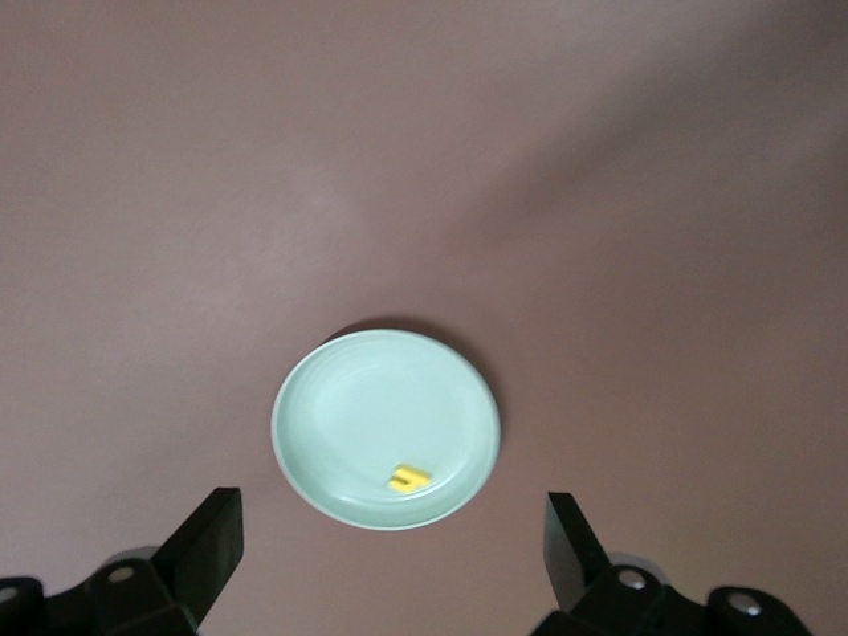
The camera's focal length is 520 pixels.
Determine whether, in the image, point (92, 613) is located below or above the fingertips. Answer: below
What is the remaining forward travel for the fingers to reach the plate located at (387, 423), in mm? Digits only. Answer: 304
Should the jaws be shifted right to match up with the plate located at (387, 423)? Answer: no
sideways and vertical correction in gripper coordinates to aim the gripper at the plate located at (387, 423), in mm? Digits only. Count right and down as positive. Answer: (-28, 56)
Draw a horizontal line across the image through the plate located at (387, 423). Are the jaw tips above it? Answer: no
